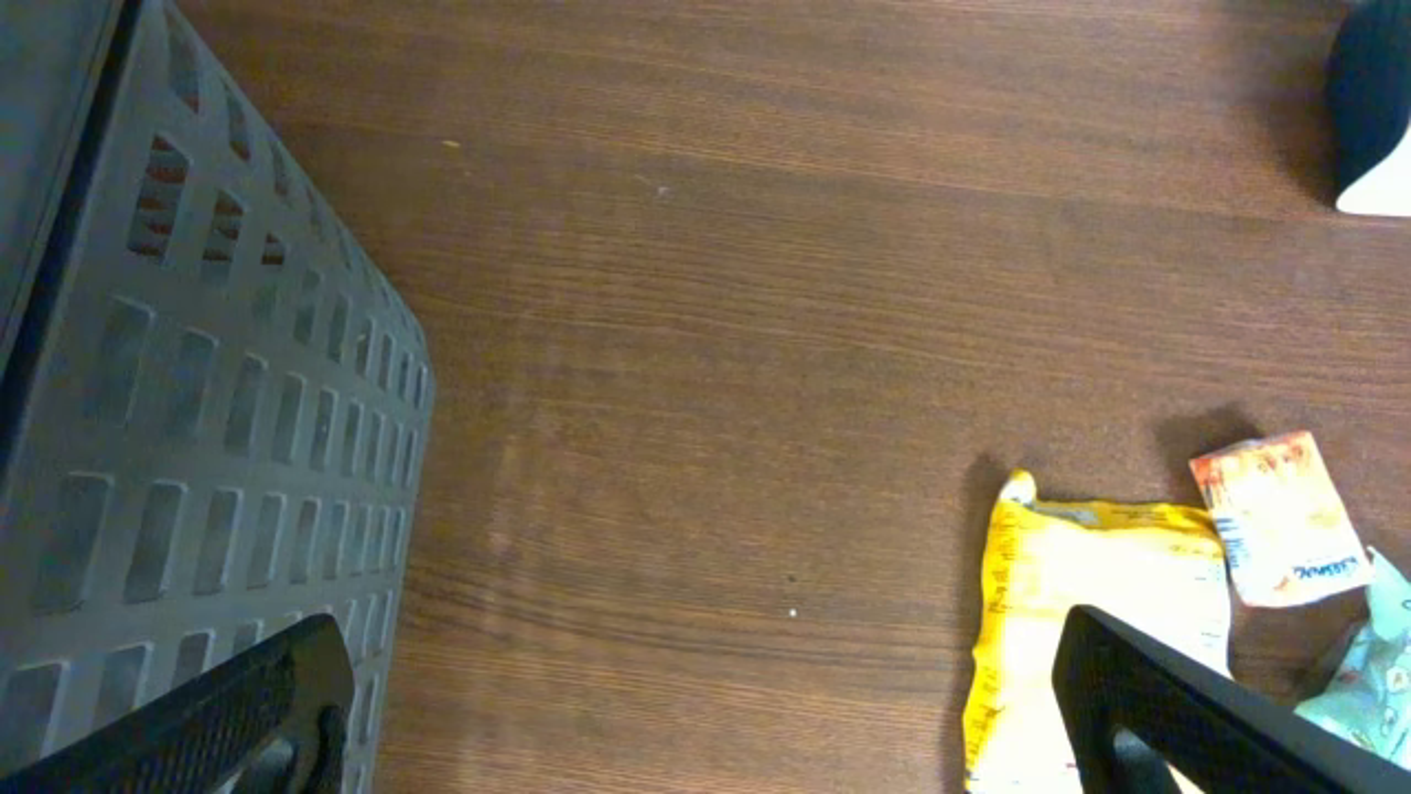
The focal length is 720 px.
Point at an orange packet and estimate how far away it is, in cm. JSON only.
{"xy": [1295, 554], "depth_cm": 33.8}
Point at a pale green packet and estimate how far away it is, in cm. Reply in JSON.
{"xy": [1359, 709], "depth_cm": 32.5}
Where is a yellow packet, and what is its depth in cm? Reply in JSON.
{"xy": [1125, 559], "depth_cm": 34.3}
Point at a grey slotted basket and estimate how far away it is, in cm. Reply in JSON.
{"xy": [212, 464], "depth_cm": 18.9}
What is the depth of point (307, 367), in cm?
23.8
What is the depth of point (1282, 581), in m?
0.34
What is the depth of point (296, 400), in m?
0.23
